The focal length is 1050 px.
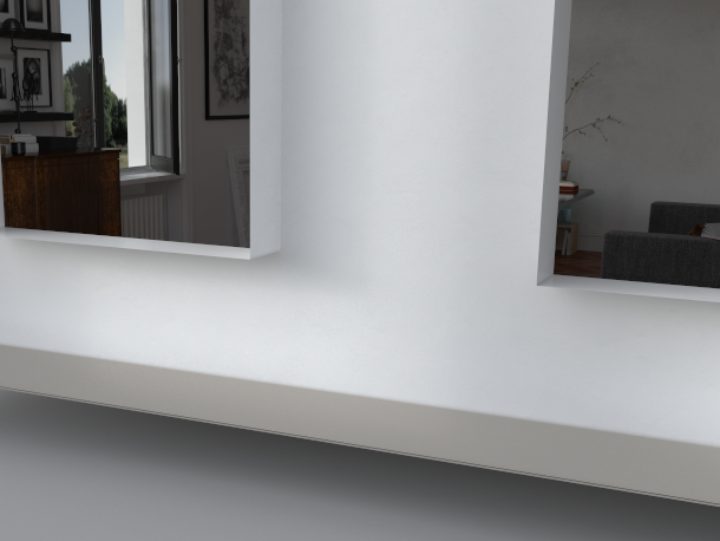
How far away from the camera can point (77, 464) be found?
5618mm

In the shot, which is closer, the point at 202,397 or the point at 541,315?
the point at 541,315

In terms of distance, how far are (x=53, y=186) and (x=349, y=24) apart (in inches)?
101

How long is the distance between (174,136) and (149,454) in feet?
10.6

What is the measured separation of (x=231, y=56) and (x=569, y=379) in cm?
599

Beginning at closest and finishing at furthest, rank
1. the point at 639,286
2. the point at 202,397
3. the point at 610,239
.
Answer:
the point at 639,286
the point at 202,397
the point at 610,239

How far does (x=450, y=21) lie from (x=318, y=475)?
2.48 metres

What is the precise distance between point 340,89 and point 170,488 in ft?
7.26

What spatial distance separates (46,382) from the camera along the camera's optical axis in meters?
5.56

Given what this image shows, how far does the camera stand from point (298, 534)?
4.80 metres

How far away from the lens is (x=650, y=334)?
4.29m

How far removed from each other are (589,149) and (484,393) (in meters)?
6.97

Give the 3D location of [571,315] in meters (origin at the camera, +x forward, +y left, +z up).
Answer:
(4.41, -0.89, -0.19)

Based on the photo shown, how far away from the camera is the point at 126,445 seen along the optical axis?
5.94 meters

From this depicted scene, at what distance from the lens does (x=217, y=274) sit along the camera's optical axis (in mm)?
5047

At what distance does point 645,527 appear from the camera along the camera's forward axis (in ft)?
16.4

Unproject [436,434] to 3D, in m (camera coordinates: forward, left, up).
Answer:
(4.72, -0.35, -0.74)

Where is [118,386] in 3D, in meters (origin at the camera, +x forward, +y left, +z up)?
(5.38, 1.25, -0.60)

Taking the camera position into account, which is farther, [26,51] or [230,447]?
[26,51]

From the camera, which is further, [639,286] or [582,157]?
[582,157]

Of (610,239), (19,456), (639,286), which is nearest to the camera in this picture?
(639,286)

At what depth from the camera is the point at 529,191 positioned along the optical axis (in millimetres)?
4406

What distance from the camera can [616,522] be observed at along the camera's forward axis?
198 inches
